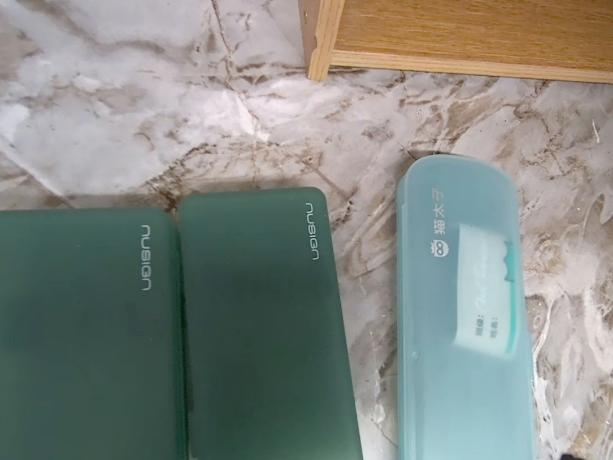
### Does point (379, 232) or point (313, 378) sit farther from the camera? Reply in plain English.
Point (379, 232) is more distant.

### Point (23, 428) is how far from the camera? Reply in plain English.
Point (23, 428) sits about 15 centimetres away.

### How far off is point (427, 240) from whoever took this picture? Reply in plain English.
That's 20 centimetres.

### In this photo, does point (491, 380) lie less than 40 centimetres from the point the shot was taken from? Reply YES or NO.
YES

### Roughly how much farther back than point (68, 299) is point (314, 48)? Reply in plain English.
5 centimetres, approximately.

